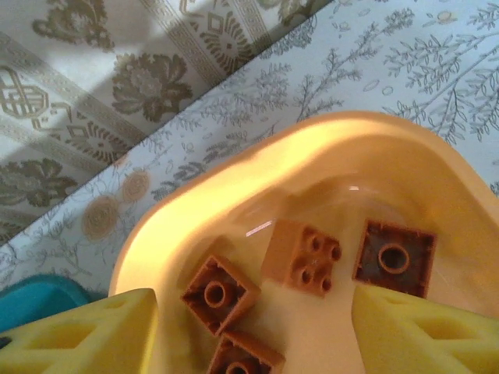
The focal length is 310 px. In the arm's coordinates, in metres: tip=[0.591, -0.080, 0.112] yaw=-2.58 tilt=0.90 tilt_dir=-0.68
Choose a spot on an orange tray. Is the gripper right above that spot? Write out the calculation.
Orange tray: pixel (333, 171)
Spot straight below the gripper: (313, 306)
Offset right in the picture ≈ 0.022 m
Offset up in the picture ≈ 0.067 m
Picture right, in the arm's axes = (cos(yaw), sin(yaw)) = (cos(-2.58), sin(-2.58)) = (-0.846, -0.533)
Picture up, in the arm's axes = (-sin(yaw), cos(yaw)) = (0.533, -0.846)
Move = offset right × picture right + offset up × picture up = 0.022 × (-0.846, -0.533) + 0.067 × (0.533, -0.846) = (0.017, -0.068) m
Target = tip + move = (0.591, -0.080) + (0.017, -0.068) = (0.608, -0.148) m
Length of the move = √(0.017² + (-0.068)²) = 0.070 m
Lined up (within 0.02 m)? 0.070 ≥ 0.02, so no
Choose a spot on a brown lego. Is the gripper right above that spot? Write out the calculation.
Brown lego: pixel (302, 255)
Spot straight below the gripper: (313, 306)
Offset right in the picture ≈ 0.001 m
Offset up in the picture ≈ 0.026 m
Picture right, in the arm's axes = (cos(yaw), sin(yaw)) = (cos(-2.58), sin(-2.58)) = (-0.846, -0.533)
Picture up, in the arm's axes = (-sin(yaw), cos(yaw)) = (0.533, -0.846)
Move = offset right × picture right + offset up × picture up = 0.001 × (-0.846, -0.533) + 0.026 × (0.533, -0.846) = (0.013, -0.023) m
Target = tip + move = (0.591, -0.080) + (0.013, -0.023) = (0.604, -0.103) m
Length of the move = √(0.013² + (-0.023)²) = 0.026 m
Lined up (within 0.02 m)? 0.026 ≥ 0.02, so no
